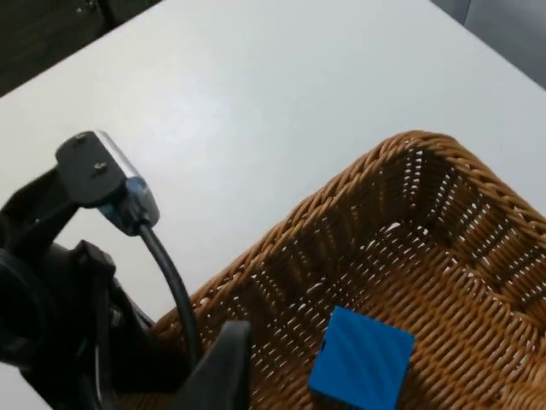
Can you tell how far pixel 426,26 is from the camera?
I'd estimate 23.4 inches.
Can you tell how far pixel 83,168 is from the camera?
I'd estimate 9.4 inches.
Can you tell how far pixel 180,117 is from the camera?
I'd estimate 22.2 inches.
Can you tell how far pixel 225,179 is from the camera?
I'd estimate 20.8 inches.
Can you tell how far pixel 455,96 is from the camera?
I'd estimate 21.8 inches.
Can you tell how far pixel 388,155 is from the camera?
I'd estimate 14.4 inches.
